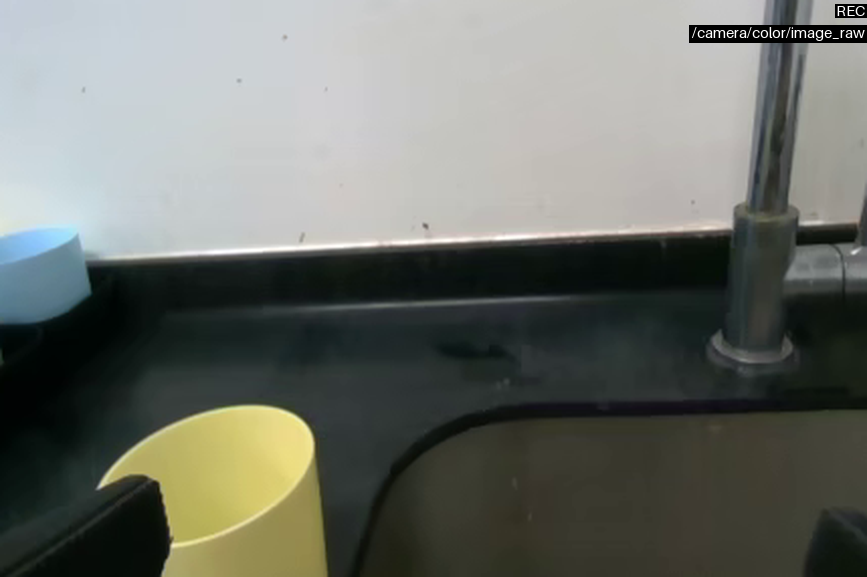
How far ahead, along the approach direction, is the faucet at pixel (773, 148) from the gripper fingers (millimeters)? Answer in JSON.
{"result_mm": 298}

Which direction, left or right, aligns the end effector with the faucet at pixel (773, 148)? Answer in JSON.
{"result": "right"}

